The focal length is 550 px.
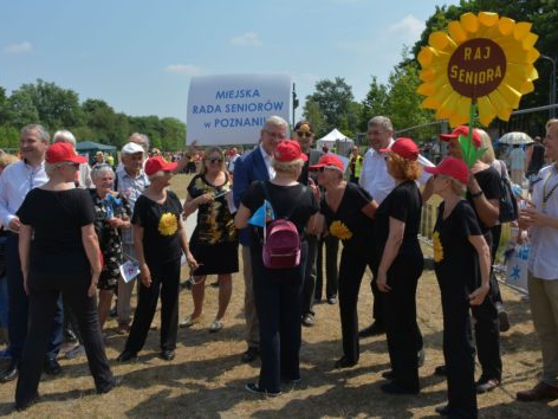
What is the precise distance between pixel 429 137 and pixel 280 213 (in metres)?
11.3

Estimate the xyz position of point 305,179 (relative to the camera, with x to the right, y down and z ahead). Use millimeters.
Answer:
(263, -296, 5448)

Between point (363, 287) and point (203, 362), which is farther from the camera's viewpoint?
point (363, 287)

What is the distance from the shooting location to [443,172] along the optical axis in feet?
11.4

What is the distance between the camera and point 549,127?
12.0 feet

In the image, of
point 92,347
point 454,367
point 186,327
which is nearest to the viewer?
point 454,367

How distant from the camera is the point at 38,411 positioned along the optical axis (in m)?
4.05

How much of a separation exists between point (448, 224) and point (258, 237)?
1.40m

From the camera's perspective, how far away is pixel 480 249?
340cm

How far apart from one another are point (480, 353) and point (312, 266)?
225 cm

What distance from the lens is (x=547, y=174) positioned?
3.77 metres

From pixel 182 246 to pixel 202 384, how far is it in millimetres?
1240

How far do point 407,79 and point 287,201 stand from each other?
2194cm

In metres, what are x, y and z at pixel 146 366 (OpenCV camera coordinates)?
(-1.17, 1.38, 4.91)

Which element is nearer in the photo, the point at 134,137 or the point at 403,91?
the point at 134,137

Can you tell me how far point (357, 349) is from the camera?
15.6ft

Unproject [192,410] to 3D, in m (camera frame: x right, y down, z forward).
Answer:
(-0.63, 1.47, 4.08)

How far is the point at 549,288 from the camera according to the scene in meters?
3.65

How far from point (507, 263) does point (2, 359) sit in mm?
4569

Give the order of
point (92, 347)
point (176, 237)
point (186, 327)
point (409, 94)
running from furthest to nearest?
point (409, 94)
point (186, 327)
point (176, 237)
point (92, 347)

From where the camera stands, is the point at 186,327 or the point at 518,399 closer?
the point at 518,399

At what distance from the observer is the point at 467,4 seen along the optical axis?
44160mm

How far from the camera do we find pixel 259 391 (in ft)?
13.9
